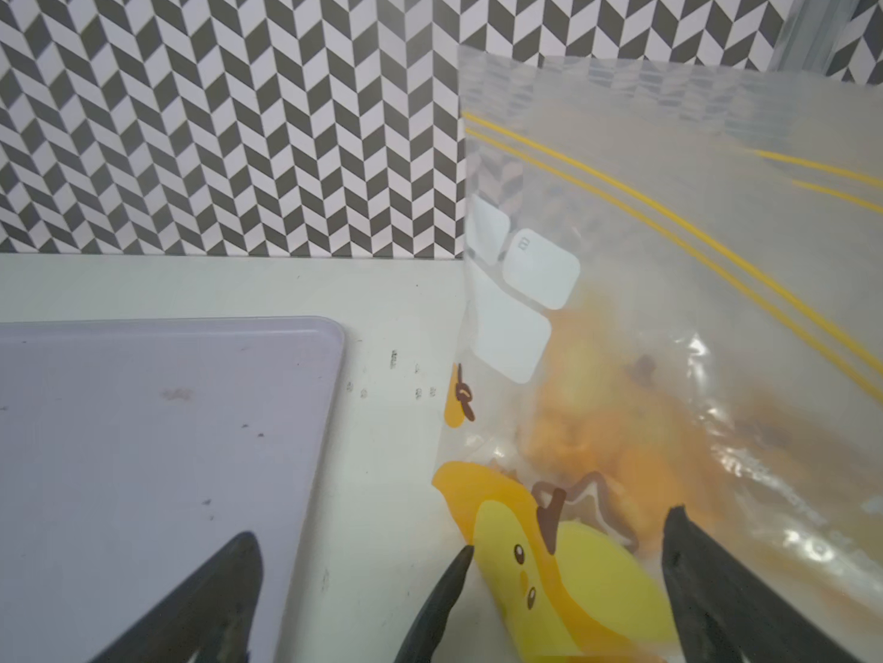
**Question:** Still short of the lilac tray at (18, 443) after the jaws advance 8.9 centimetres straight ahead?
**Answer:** yep

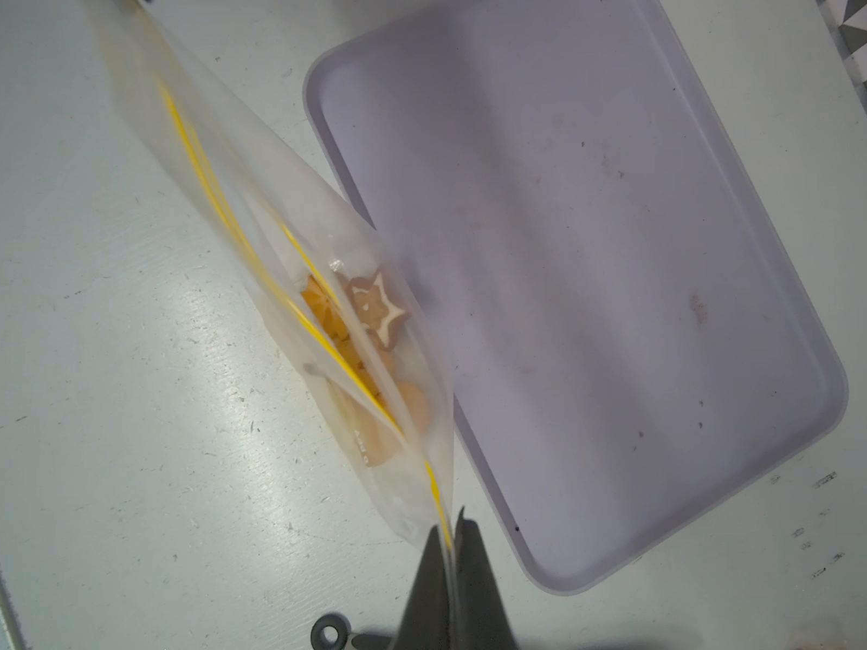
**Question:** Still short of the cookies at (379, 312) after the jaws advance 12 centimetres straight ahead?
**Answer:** yep

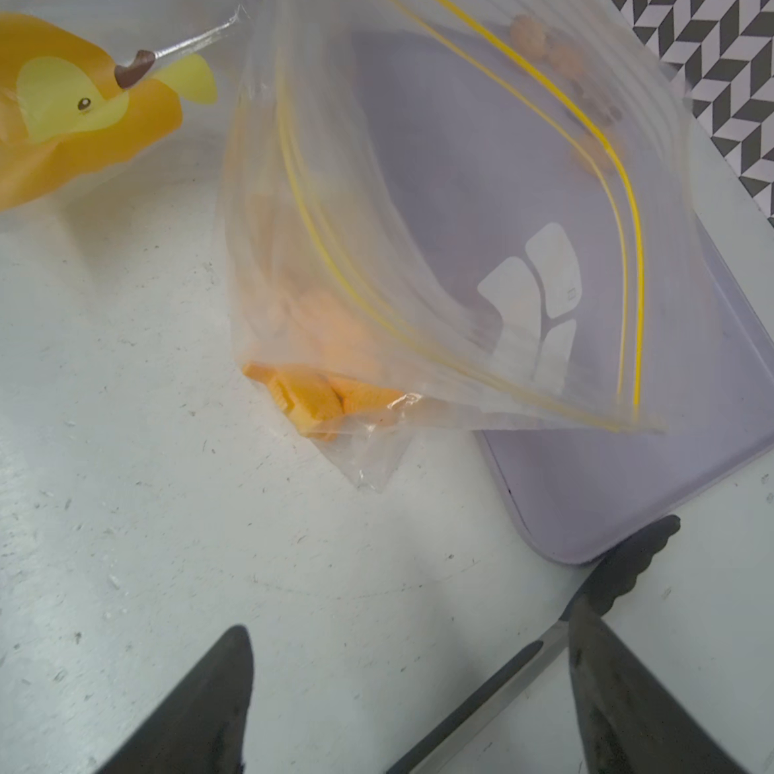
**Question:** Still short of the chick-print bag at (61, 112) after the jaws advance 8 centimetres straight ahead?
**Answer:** yep

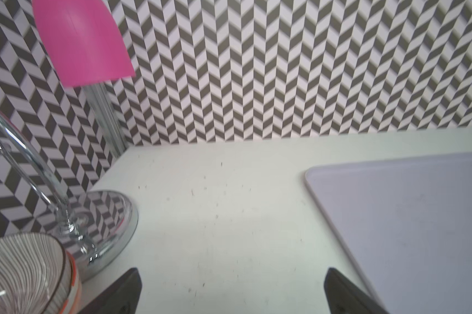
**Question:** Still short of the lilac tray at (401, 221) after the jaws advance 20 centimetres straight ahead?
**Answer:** nope

